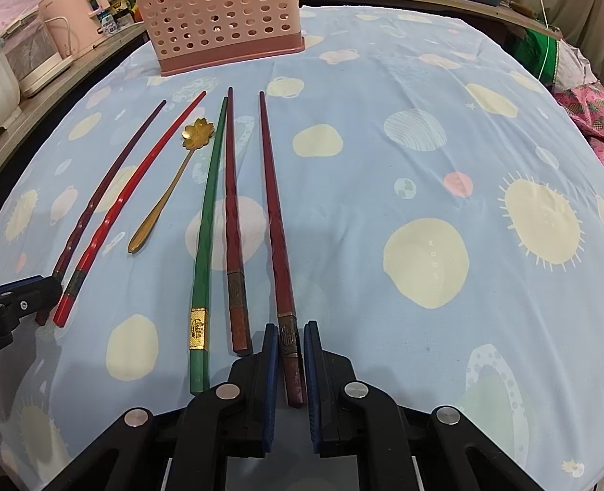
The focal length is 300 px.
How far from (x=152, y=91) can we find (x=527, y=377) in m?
0.41

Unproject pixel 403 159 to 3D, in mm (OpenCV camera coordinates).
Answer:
(63, -54, 173)

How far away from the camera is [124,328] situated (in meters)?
0.13

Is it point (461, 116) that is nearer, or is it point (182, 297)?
point (182, 297)

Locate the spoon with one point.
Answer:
(165, 196)

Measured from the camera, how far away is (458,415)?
0.196 feet

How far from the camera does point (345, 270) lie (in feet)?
0.45

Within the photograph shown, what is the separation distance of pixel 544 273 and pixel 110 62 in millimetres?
730

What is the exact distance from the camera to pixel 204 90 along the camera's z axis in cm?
25.7

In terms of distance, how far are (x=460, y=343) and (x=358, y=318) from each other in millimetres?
48

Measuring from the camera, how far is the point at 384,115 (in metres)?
0.20

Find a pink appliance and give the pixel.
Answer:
(69, 18)

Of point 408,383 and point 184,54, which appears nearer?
point 408,383

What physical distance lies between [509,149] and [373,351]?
179 mm

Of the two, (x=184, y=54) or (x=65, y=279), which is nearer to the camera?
(x=65, y=279)

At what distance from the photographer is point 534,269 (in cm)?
12.4

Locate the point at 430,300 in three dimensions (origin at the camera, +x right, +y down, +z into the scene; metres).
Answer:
(0.058, 0.024, 0.124)

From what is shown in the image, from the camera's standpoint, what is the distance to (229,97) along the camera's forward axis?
0.778ft

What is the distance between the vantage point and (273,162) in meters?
0.18
